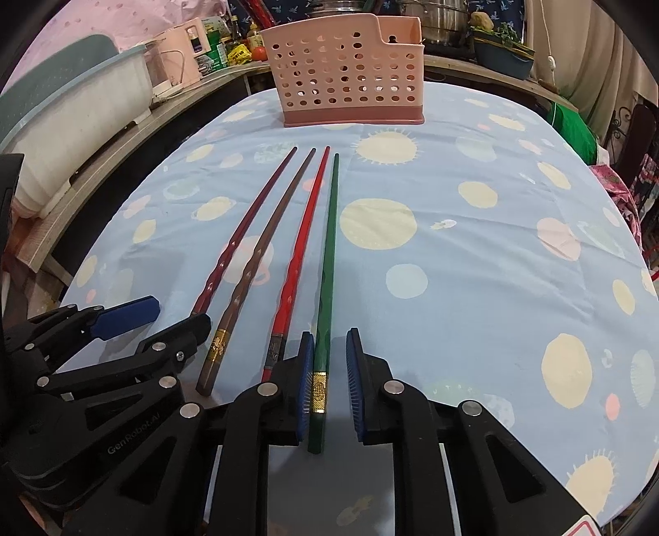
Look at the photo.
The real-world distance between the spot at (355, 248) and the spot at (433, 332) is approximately 2.8 inches.
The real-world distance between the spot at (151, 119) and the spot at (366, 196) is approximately 18.1 inches.
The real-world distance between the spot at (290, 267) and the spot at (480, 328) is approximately 4.6 inches.
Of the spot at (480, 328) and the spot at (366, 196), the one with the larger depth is the spot at (366, 196).
